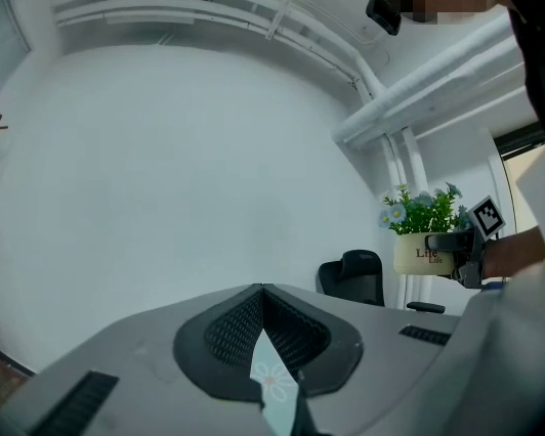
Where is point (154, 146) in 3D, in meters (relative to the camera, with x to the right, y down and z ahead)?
(-0.570, -0.343, 0.579)

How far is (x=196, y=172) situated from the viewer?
672mm

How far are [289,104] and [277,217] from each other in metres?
0.859

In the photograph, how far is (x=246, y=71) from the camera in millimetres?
859

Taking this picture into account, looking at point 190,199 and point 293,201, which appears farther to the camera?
point 293,201

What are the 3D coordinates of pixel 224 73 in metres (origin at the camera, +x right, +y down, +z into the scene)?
(-0.308, -1.002, 0.780)

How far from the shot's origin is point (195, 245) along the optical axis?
64.3 centimetres

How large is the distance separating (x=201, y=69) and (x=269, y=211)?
3.507 feet

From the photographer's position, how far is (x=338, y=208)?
1.081 m

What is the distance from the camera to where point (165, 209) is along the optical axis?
595 mm

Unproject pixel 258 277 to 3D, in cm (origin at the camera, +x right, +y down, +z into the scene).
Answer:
(-6.7, 30.8, 76.6)

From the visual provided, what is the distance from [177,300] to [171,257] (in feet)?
0.655

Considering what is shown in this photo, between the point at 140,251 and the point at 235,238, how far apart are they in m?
0.435

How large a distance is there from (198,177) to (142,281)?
1.788ft

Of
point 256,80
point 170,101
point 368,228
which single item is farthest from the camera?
point 368,228

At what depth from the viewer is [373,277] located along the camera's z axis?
3.305ft

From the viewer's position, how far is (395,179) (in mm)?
1050

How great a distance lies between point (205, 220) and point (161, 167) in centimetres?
33.5

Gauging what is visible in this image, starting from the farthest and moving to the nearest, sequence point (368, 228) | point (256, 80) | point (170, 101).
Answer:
1. point (368, 228)
2. point (256, 80)
3. point (170, 101)

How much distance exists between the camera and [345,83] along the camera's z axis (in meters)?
1.247

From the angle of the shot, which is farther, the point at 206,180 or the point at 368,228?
the point at 368,228

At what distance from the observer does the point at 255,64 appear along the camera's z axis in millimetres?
905

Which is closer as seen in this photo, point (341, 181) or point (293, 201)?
point (293, 201)
